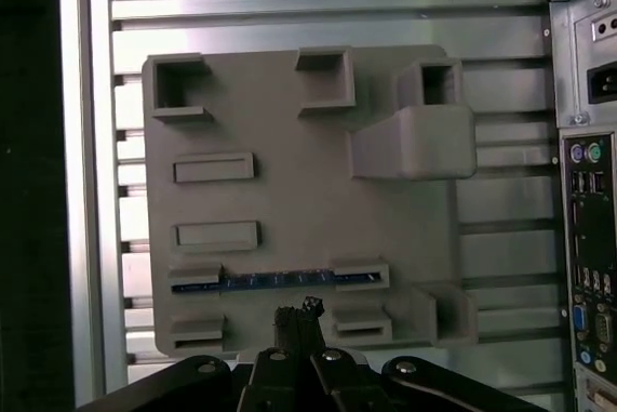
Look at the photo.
1. Tell me the actual length of the grey plastic block at 198,238. Measure in mm. Return JSON.
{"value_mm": 56}
2. Compute the depth of the grey plastic block at 198,238 in camera coordinates. Measure in mm. Return JSON.
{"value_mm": 289}
3. Would the grey plastic block at 198,238 make it through a 8 millimeters-wide passage? Return JSON.
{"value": false}
